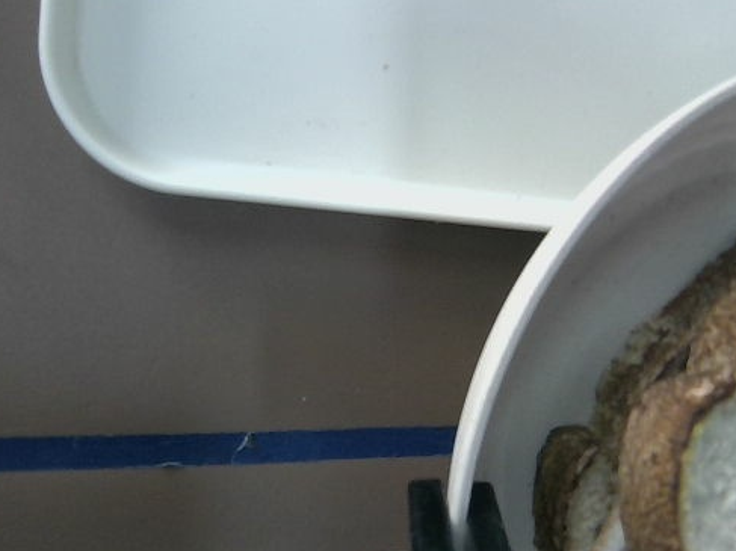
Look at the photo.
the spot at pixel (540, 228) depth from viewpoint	21.2 cm.
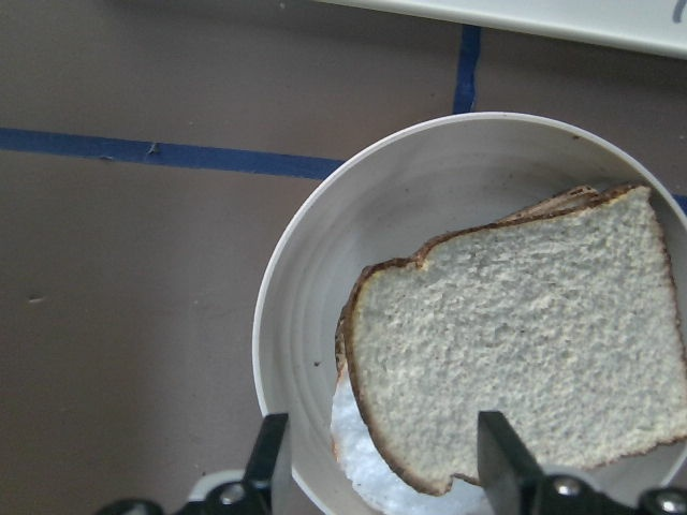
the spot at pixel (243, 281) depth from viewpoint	23.2 cm.
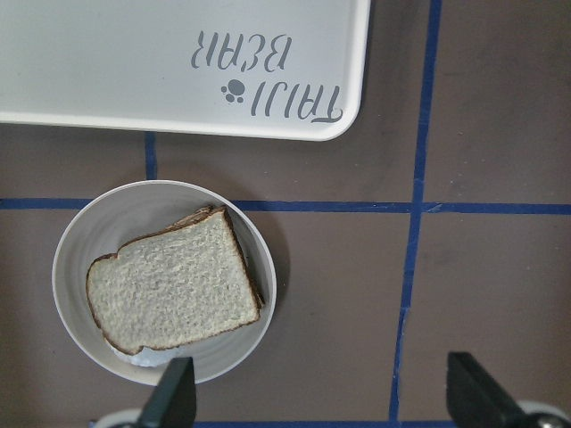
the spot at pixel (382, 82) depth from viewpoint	36.4 cm.
